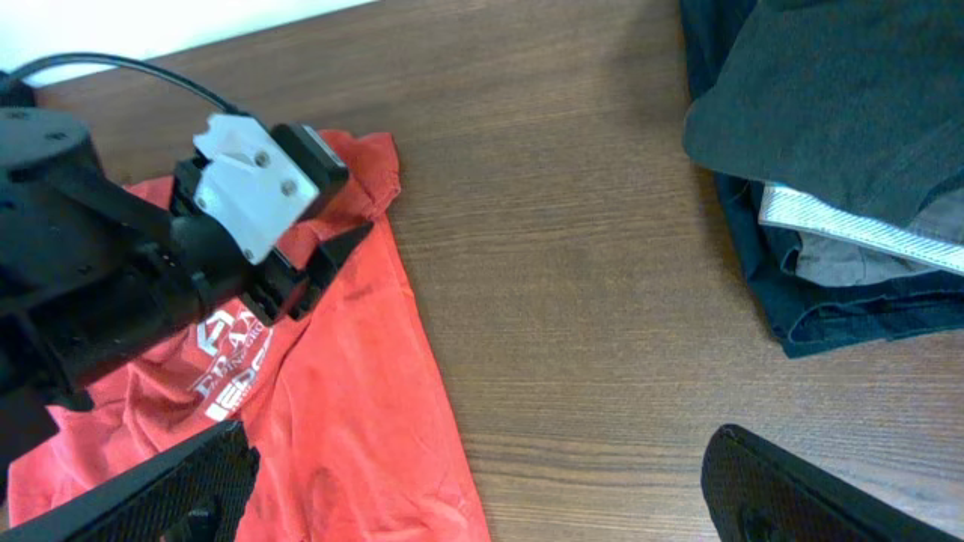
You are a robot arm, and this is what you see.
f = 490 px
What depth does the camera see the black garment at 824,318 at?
approximately 28.5 centimetres

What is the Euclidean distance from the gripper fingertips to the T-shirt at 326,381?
approximately 33.4 centimetres

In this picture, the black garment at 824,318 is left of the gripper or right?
right

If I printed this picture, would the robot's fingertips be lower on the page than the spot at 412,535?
no

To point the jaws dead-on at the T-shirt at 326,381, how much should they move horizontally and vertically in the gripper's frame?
12.6 centimetres left, then 17.8 centimetres down

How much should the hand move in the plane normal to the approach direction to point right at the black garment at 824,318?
20.3 centimetres right, then 7.3 centimetres down

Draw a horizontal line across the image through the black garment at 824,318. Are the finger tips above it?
no

